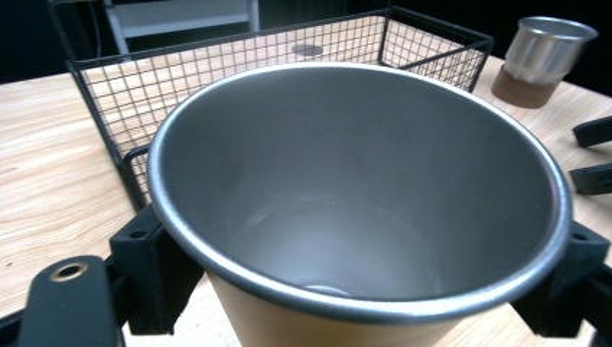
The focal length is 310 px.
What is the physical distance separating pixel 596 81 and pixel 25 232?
3.766 ft

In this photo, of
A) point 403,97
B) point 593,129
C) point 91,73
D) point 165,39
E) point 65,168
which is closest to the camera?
point 403,97

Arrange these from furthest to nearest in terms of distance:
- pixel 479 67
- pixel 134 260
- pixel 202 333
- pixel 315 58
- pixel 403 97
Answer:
pixel 315 58 > pixel 479 67 > pixel 202 333 > pixel 403 97 > pixel 134 260

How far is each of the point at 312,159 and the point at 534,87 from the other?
1.256 ft

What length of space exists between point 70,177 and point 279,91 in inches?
9.86

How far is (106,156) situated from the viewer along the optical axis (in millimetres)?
275

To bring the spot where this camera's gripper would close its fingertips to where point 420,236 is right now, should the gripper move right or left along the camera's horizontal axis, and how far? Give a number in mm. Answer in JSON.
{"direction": "right", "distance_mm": 26}

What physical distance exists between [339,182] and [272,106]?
3.7cm

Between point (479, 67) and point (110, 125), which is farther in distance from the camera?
point (479, 67)

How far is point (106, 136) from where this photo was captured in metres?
0.170

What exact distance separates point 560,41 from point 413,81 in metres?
0.357

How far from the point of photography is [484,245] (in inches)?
2.88

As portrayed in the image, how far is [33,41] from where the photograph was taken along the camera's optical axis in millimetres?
1306

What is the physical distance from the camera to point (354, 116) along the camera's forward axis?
9.5cm

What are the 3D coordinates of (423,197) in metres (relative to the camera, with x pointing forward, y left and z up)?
(0.094, -0.036, -0.007)

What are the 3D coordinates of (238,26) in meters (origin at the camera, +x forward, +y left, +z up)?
(2.185, 0.461, 1.025)

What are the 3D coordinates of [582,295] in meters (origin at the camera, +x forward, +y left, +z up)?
(0.063, -0.056, -0.025)

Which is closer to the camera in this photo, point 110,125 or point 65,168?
point 65,168

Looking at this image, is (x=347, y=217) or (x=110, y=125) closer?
(x=347, y=217)

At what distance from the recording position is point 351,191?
0.110 meters

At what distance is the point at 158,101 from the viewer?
349 mm

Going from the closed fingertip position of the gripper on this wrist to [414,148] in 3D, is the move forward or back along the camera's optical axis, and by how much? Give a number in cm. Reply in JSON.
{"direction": "back", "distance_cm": 2.1}

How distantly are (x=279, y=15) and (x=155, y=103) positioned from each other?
216.2 centimetres

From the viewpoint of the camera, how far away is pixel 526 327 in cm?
18.2

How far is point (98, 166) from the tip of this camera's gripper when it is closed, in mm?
241

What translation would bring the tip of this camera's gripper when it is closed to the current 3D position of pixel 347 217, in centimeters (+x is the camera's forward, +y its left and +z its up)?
(0.4, -0.5, -1.0)

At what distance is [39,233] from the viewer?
0.212 m
